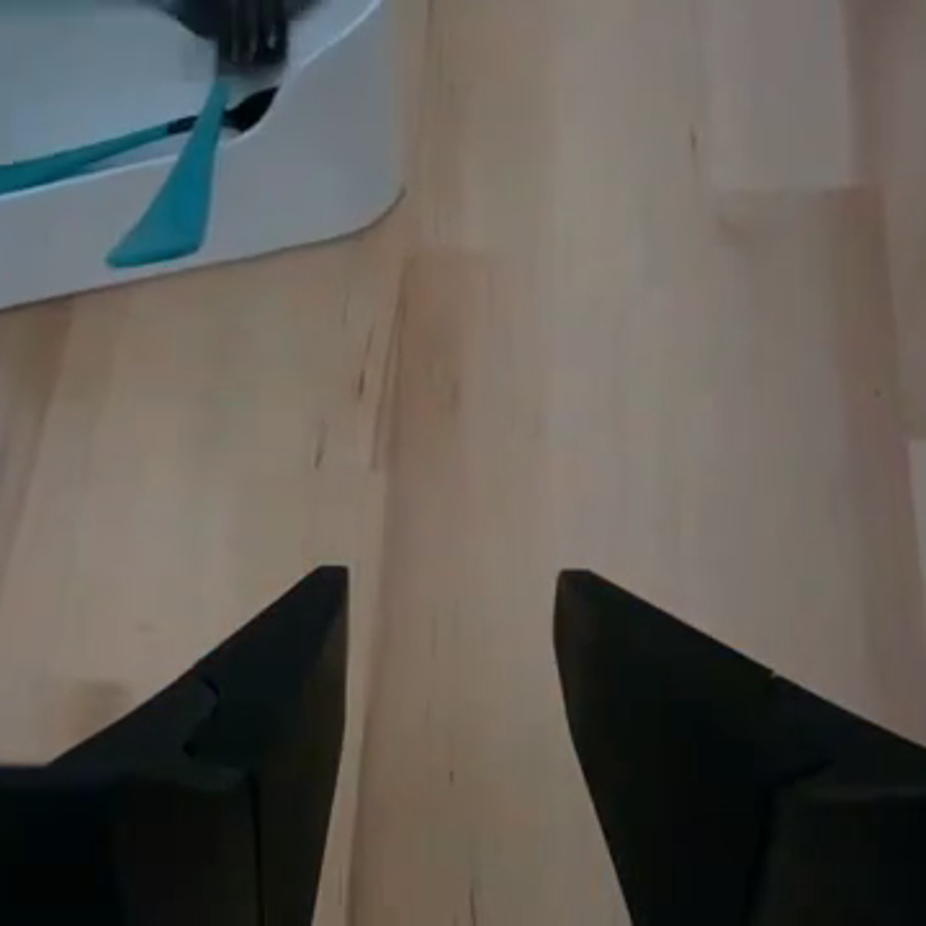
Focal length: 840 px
Q1. how far ahead along the gripper direction is the blue handle at (168, 232)
Reply in plain English.
A1. Estimated 146 millimetres.

Q2. In the robot's wrist image, does the tool tip move up or down to aim at the blue handle at (168, 232)? Reply in plain English.
A2. Up, in its own frame.

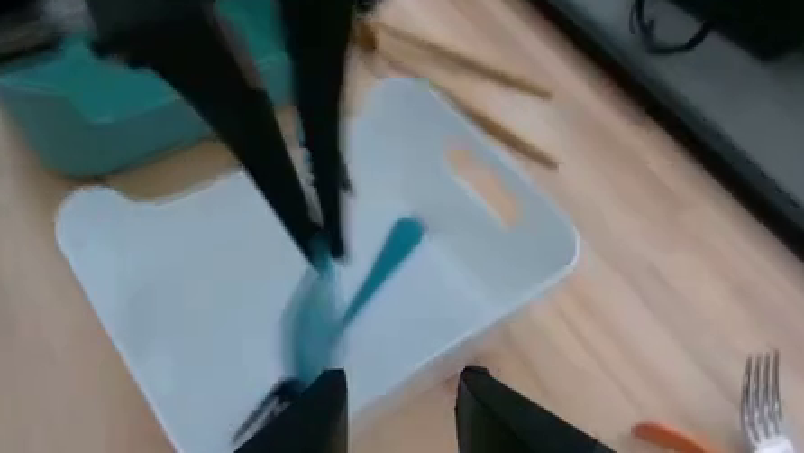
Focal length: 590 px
Q3. how far ahead along the gripper direction is the white tray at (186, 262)
Reply in plain English.
A3. Estimated 209 millimetres.

Q4. In the robot's wrist image, does the tool tip move up or down to aim at the fork? Reply in plain English.
A4. Down, in its own frame.

